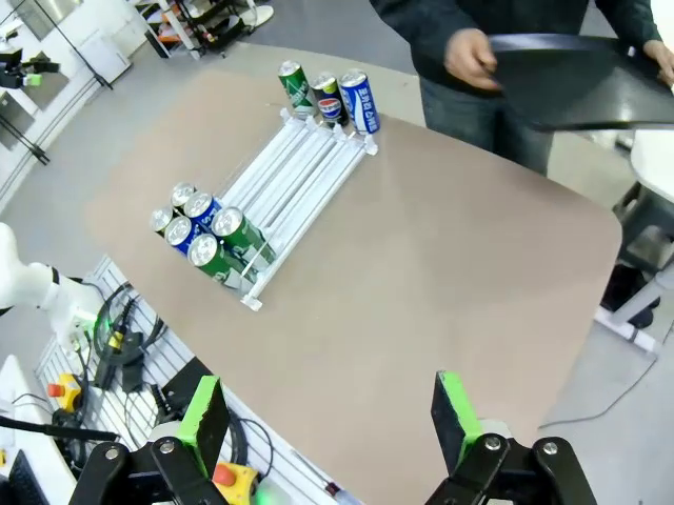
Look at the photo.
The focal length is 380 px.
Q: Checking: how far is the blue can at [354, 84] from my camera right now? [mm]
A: 629mm.
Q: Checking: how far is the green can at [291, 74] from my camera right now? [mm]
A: 690mm.
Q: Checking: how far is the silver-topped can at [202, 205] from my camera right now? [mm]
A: 579mm.
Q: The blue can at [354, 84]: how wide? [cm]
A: Something like 5.3cm.
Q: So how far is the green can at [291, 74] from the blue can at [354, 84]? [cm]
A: About 14.6cm.
